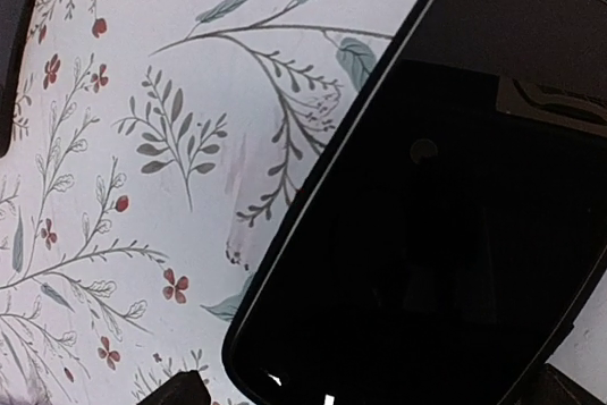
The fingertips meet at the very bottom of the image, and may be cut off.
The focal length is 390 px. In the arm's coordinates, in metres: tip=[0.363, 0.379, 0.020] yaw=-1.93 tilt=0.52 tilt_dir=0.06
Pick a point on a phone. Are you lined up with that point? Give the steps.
Phone: pixel (440, 251)
Going straight down, the gripper lands at: (364, 393)
Error right in the picture ≈ 0.019 m
Error up in the picture ≈ 0.039 m
Picture right, in the arm's axes = (cos(yaw), sin(yaw)) = (cos(-1.93), sin(-1.93)) = (-0.352, -0.936)
Picture up, in the arm's axes = (-sin(yaw), cos(yaw)) = (0.936, -0.352)
Move = error right × picture right + error up × picture up = 0.019 × (-0.352, -0.936) + 0.039 × (0.936, -0.352) = (0.030, -0.032) m
Target = tip + move = (0.363, 0.379) + (0.030, -0.032) = (0.393, 0.347) m
Distance to move = √(0.030² + (-0.032)²) = 0.044 m
Lined up (within 0.02 m)? 0.044 ≥ 0.02, so no
